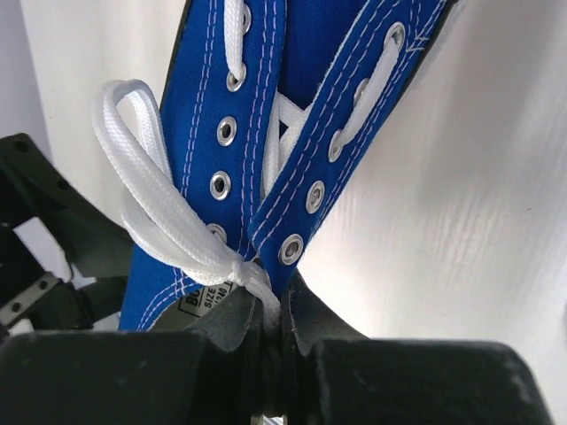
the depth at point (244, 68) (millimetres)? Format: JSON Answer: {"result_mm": 124}
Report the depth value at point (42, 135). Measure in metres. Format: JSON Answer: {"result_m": 0.687}
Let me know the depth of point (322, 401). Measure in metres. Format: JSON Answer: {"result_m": 0.031}
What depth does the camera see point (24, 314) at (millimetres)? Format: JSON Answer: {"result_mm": 210}
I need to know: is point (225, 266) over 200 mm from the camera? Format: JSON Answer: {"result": false}
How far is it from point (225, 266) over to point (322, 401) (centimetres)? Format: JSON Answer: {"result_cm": 7.9}
